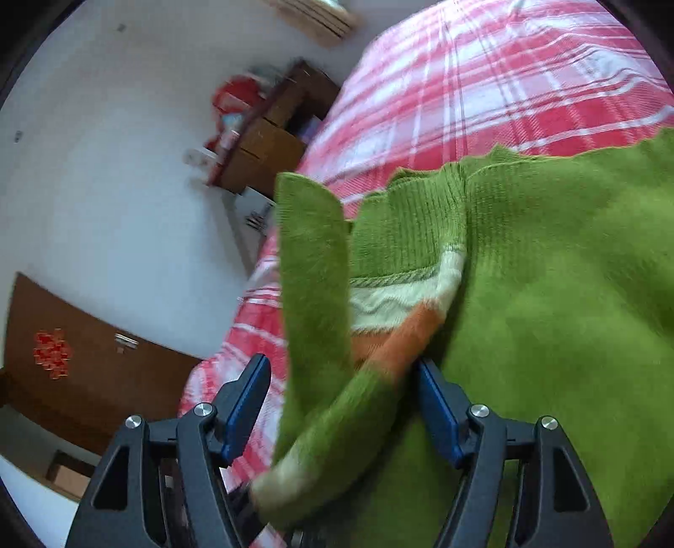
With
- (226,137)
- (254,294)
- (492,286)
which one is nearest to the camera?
(492,286)

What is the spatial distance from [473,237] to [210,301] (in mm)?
1739

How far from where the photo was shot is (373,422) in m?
0.102

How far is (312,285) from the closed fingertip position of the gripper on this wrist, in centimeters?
4.1

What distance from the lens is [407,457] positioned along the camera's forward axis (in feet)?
0.340

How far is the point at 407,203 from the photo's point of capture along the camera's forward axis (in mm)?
176

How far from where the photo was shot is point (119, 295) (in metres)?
1.192

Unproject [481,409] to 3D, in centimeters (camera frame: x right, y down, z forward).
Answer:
(5.0, 4.2, 7.3)

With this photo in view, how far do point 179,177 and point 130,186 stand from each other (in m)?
0.374

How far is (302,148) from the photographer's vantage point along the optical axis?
54.86 inches

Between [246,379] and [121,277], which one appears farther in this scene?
[121,277]

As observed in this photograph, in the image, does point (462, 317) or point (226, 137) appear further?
point (226, 137)

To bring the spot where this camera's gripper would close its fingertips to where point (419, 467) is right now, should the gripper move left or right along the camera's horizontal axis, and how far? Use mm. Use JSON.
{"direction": "right", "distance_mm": 38}

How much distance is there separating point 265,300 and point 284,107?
5.094 feet

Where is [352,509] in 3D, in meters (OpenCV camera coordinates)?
(0.008, 0.123, 0.105)

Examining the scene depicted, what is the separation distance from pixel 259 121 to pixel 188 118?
29.81 inches

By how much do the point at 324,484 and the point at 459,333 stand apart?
0.098 meters

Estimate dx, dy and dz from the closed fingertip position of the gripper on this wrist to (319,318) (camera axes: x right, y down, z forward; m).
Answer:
(-0.011, -0.022, 0.001)

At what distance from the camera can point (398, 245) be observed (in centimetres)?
17.3

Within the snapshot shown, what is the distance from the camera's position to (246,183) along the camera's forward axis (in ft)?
4.801

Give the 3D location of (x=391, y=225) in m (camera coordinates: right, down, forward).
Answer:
(0.039, -0.047, 0.183)

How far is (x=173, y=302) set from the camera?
4.684 ft

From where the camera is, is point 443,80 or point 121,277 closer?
point 443,80

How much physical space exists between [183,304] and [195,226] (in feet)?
1.712

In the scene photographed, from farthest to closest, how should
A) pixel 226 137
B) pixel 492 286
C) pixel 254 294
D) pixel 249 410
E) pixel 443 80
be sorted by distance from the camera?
pixel 226 137 > pixel 254 294 > pixel 443 80 > pixel 492 286 > pixel 249 410

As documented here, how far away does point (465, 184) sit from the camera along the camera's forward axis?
0.474 feet

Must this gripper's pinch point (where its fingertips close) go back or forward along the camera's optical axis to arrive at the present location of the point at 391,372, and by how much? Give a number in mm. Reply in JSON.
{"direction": "back", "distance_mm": 26}
